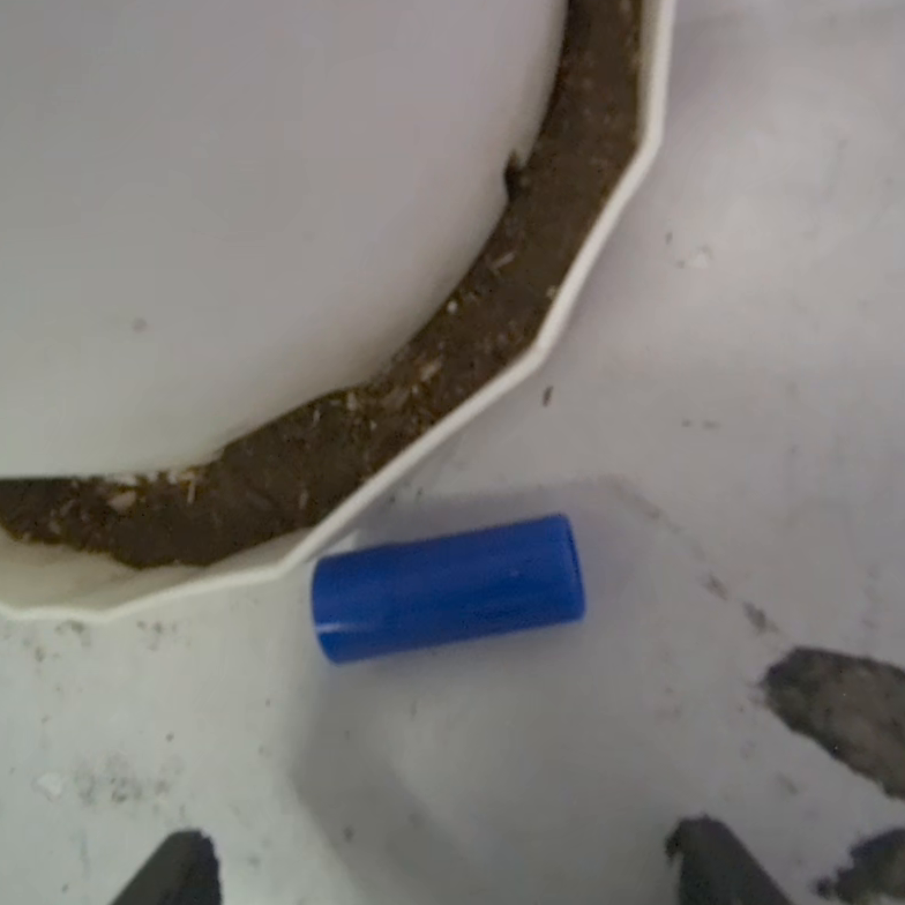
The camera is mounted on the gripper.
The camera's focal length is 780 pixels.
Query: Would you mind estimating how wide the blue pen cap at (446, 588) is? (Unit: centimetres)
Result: 1.3
